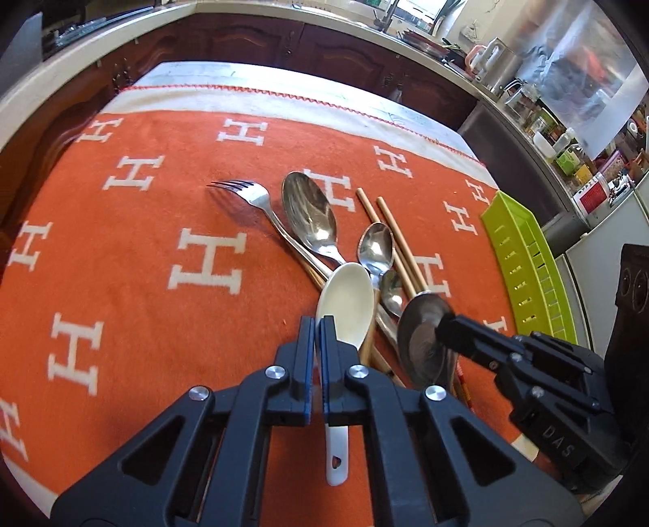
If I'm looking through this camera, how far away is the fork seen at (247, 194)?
167 mm

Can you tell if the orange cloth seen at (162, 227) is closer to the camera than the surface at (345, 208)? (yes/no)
yes

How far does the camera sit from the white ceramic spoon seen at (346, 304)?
137 mm

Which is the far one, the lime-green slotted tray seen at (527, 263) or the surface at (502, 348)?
the lime-green slotted tray seen at (527, 263)

